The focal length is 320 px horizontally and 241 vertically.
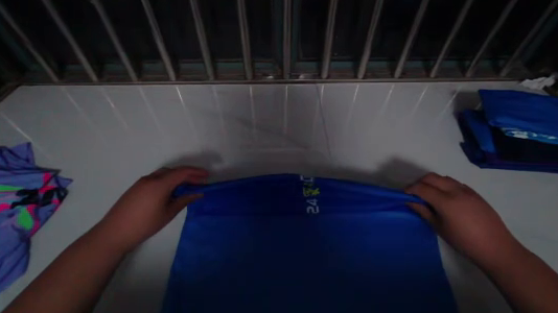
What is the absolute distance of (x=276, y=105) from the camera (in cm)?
97.7

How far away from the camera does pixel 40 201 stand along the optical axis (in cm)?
63.4

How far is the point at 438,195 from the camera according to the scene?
1.538 ft

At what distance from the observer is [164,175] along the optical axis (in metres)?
0.498

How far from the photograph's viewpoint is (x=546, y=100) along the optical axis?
62.9cm

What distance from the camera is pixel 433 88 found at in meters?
0.888

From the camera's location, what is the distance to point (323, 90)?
0.905 meters

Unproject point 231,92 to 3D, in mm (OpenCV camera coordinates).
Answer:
(-134, -245, 909)

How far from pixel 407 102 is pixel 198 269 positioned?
0.747 meters

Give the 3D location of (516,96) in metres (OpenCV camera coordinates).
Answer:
(0.495, -0.163, 0.631)

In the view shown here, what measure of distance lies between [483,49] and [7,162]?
1116mm

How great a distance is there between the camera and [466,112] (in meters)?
0.720

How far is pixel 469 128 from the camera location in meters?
0.689

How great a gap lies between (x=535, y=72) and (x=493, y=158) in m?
0.478

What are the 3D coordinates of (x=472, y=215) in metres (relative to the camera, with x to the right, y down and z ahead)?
(0.249, 0.092, 0.448)
